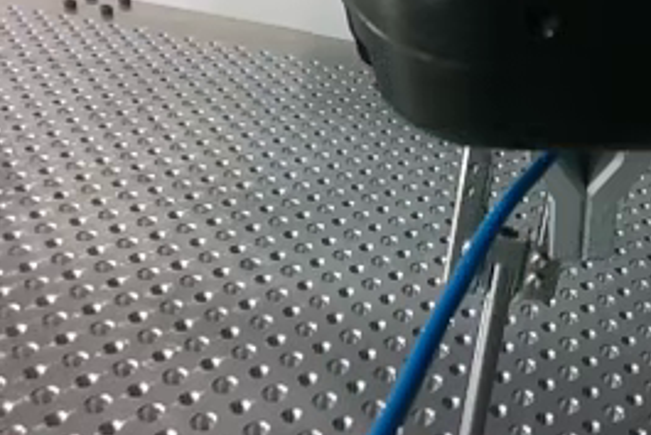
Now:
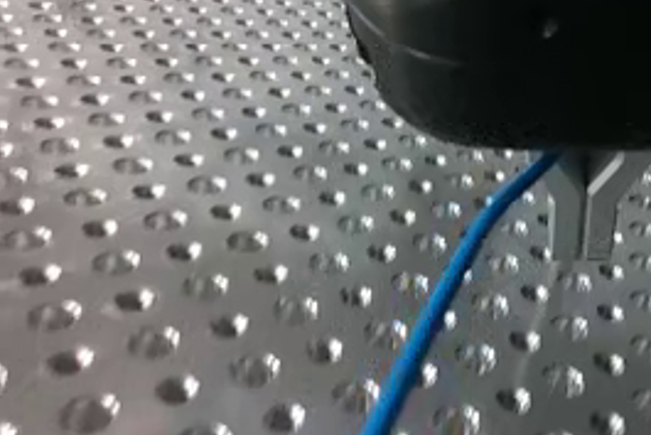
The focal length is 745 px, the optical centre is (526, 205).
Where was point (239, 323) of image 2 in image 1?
out of view
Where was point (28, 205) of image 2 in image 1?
out of view
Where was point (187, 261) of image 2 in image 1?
out of view
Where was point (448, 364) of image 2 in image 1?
out of view
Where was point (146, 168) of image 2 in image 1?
out of view
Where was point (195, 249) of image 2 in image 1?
out of view
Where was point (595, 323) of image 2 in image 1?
out of view
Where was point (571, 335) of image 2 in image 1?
out of view
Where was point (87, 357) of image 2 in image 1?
out of view
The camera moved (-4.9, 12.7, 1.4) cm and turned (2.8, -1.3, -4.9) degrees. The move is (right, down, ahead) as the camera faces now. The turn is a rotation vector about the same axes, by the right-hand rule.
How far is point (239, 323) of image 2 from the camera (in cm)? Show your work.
In image 1: out of view, so can't triangulate
Depth by eye ≈ 15.4 cm
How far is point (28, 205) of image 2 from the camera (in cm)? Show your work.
In image 1: out of view, so can't triangulate
Depth by eye ≈ 17.2 cm
